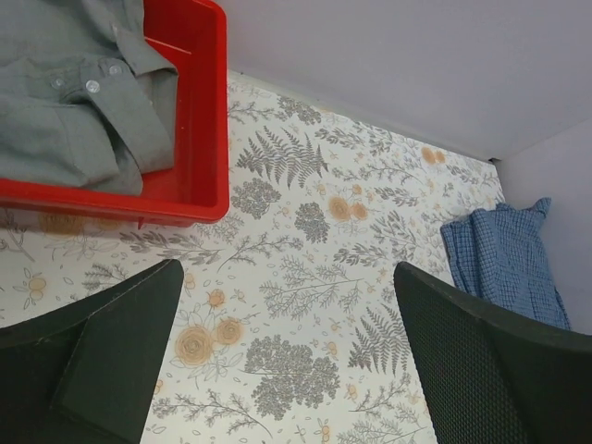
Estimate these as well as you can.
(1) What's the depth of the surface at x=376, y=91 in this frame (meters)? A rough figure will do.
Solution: 0.62
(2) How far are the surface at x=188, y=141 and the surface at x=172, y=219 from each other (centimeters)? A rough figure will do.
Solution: 14
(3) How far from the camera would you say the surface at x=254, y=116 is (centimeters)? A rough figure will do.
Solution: 53
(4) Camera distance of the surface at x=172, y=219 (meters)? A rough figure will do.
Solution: 0.34
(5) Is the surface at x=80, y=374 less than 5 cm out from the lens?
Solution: nope
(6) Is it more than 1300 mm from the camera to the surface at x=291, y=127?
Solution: nope
